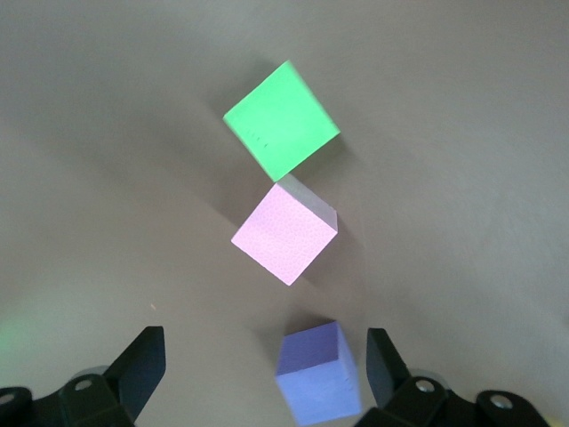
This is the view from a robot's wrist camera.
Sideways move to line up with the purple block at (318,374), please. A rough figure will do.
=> Right by 4 cm.
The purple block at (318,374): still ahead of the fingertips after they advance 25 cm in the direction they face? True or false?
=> False.
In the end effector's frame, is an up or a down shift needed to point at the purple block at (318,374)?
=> Down.
